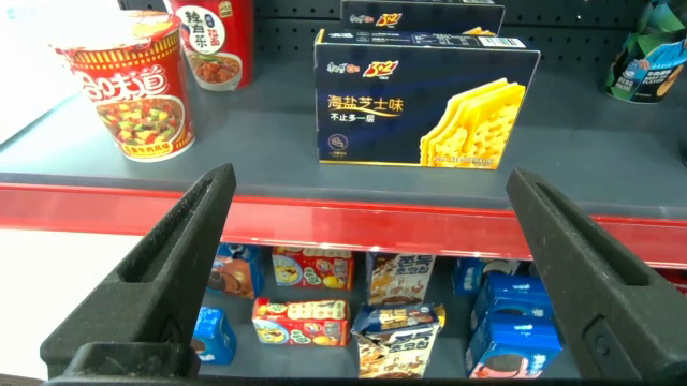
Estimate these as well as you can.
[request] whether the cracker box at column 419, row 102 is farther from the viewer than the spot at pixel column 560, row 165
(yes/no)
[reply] No
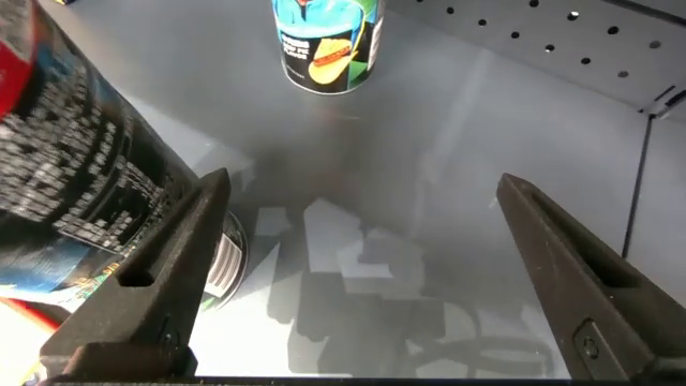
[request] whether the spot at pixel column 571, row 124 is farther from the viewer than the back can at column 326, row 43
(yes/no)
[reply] Yes
